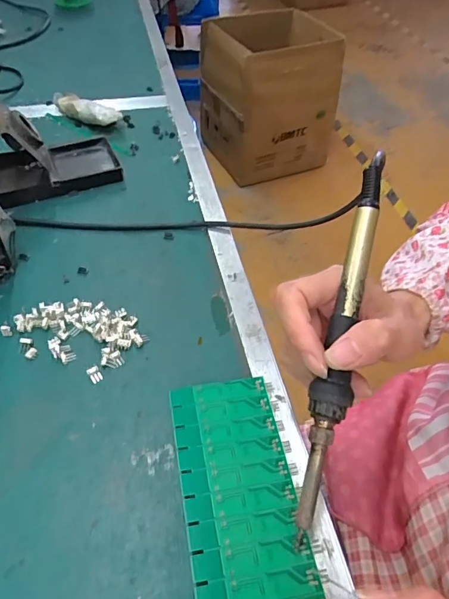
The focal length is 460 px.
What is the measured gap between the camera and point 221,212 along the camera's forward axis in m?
0.425

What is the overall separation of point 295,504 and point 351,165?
1.838 meters

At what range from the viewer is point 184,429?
27.8 cm

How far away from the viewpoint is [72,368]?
0.316 meters

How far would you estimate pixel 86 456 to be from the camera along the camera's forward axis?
0.279m

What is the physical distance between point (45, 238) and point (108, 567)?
0.276m

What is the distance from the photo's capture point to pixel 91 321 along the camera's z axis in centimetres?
34.0

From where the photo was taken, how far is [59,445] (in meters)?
0.285

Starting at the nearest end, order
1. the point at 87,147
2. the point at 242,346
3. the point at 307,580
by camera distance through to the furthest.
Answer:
the point at 307,580
the point at 242,346
the point at 87,147

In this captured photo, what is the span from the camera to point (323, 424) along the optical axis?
23.4 centimetres

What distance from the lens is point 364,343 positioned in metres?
0.228

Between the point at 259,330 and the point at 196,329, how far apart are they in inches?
1.87

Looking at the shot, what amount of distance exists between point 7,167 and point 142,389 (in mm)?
305

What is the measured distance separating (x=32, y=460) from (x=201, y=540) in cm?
11.6

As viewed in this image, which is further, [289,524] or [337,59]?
[337,59]

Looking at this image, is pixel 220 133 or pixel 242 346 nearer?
pixel 242 346

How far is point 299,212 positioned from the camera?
168.6cm

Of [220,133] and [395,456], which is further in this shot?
[220,133]

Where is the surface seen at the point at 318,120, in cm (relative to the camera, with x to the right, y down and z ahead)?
(35.2, -67.2, 171.8)

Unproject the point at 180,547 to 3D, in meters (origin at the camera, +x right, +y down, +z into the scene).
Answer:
(-0.023, 0.132, 0.243)

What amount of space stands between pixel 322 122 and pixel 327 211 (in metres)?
0.337

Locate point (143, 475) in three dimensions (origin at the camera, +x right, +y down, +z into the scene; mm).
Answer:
(-48, 104, 271)

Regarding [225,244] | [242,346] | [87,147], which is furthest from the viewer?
[87,147]
